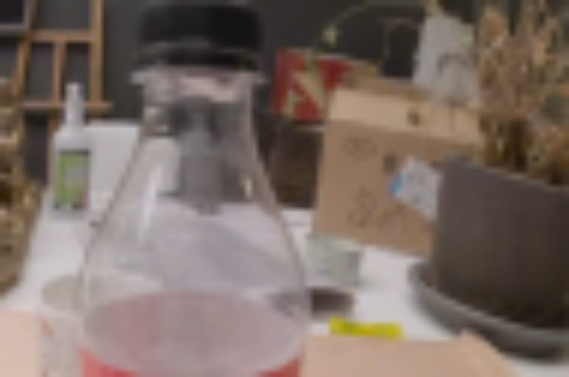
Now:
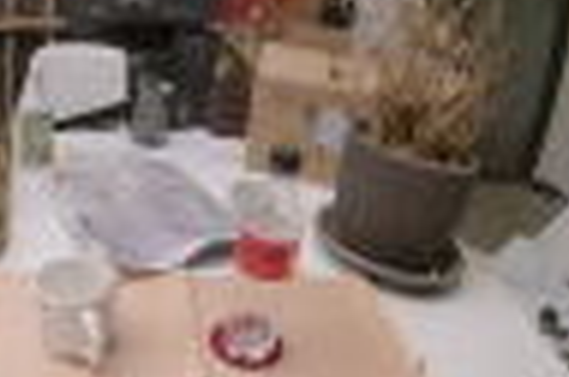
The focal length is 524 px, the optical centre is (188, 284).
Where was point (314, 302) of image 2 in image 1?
[424, 366]
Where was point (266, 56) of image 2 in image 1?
[337, 103]
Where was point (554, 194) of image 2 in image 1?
out of view
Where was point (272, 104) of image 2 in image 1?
[346, 155]
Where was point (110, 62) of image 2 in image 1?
hidden
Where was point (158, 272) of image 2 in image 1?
hidden
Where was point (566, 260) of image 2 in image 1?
out of view
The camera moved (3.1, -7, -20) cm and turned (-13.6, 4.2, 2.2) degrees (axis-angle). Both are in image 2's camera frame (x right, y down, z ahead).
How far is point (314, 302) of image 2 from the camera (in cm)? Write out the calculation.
In image 1: (424, 366)
Lens distortion: too large to triangulate
Depth ~ 70.9 cm
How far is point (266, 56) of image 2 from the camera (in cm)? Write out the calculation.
In image 1: (337, 103)
Lens distortion: too large to triangulate
Depth ~ 98.1 cm
